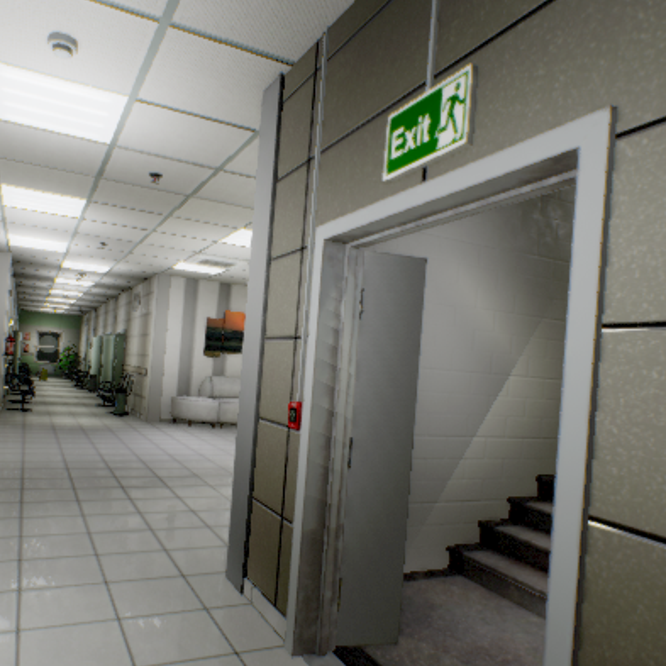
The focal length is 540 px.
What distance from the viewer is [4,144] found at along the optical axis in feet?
15.6

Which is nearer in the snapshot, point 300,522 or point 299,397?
point 300,522

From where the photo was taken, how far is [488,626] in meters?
3.28

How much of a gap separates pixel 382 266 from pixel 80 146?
133 inches

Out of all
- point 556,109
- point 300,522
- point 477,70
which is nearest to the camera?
point 556,109

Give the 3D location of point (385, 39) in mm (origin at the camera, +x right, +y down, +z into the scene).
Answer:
(213, -1308, 2557)

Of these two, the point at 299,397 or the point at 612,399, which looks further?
the point at 299,397

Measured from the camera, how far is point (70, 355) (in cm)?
2591

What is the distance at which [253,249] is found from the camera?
11.9 ft

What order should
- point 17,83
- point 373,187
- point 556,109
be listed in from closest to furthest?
point 556,109
point 373,187
point 17,83

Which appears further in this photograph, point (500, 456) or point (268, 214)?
point (500, 456)

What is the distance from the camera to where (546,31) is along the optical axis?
70.7 inches

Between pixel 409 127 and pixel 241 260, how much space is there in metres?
7.55

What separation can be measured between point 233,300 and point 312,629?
1042 centimetres

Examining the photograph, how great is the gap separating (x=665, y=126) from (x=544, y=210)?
351cm

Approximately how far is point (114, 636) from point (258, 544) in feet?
3.08

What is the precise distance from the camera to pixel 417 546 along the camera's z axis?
13.4ft

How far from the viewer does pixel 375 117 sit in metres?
2.56

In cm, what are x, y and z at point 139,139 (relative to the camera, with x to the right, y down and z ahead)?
(-168, -165, 456)

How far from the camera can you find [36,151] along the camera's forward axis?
489 centimetres

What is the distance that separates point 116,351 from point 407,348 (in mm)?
14855

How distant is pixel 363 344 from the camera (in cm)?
289

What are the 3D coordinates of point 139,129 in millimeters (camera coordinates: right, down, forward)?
(-1603, -1660, 4362)
